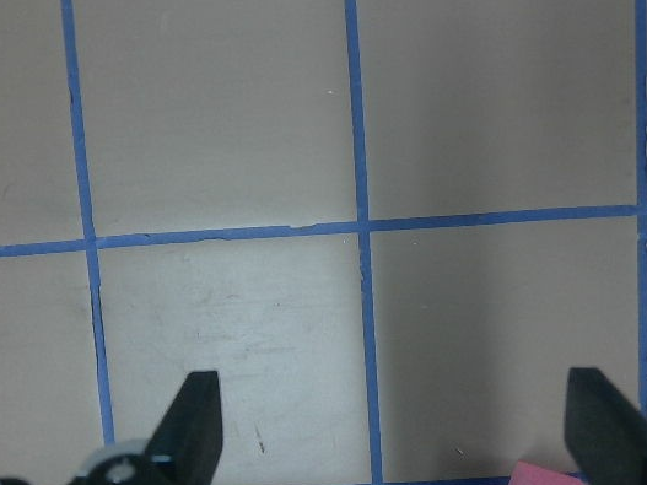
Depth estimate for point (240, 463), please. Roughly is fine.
0.52 m.

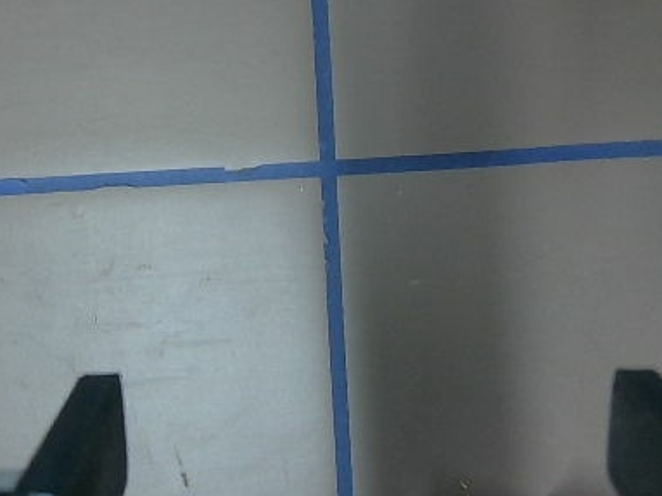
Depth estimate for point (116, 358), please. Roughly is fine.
0.51 m.

